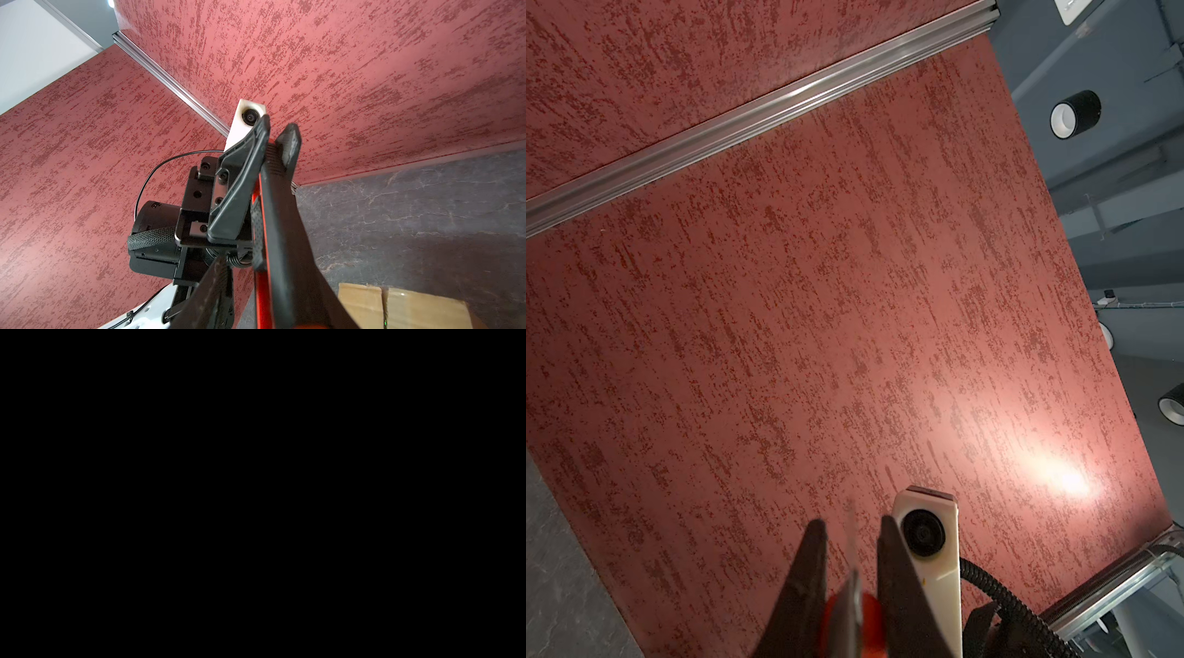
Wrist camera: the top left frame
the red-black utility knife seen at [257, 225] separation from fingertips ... 2.1 cm
